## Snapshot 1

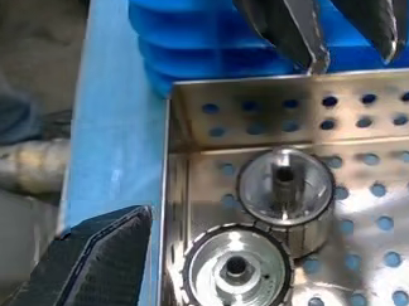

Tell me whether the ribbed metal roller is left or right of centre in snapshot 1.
right
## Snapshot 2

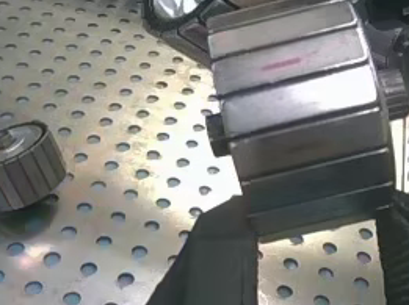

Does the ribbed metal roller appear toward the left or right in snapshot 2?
right
